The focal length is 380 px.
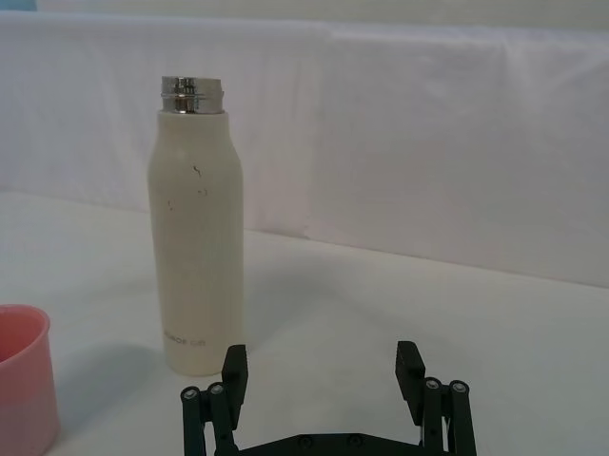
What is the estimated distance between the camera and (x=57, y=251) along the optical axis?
1.679 ft

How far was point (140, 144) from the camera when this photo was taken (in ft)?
1.956

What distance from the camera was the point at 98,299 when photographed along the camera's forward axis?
406mm

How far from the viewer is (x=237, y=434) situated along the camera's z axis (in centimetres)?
25.7

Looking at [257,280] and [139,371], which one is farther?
[257,280]

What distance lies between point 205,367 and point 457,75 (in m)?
0.428

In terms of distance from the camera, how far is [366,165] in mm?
517

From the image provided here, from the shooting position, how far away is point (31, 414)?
222mm

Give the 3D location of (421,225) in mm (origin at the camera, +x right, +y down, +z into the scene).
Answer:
(160, -12, 528)

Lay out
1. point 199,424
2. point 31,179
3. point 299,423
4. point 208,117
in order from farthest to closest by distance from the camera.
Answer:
1. point 31,179
2. point 299,423
3. point 208,117
4. point 199,424

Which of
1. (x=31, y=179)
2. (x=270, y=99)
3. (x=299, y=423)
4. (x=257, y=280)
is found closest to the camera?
(x=299, y=423)

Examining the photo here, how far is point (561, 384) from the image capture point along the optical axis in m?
0.317

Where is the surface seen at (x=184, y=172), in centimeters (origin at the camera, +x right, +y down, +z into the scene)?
(-7.9, -3.9, 23.8)

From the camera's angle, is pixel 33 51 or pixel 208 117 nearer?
pixel 208 117

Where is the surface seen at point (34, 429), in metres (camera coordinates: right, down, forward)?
(-0.167, 0.120, 0.227)

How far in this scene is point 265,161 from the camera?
554 mm

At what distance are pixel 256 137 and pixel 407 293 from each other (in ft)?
0.992

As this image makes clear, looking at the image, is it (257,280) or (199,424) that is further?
(257,280)

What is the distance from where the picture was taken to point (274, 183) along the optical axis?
1.848 ft

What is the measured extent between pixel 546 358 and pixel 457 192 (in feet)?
0.757

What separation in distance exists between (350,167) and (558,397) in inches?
13.71

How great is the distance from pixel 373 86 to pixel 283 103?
0.407 feet

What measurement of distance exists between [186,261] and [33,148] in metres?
0.582
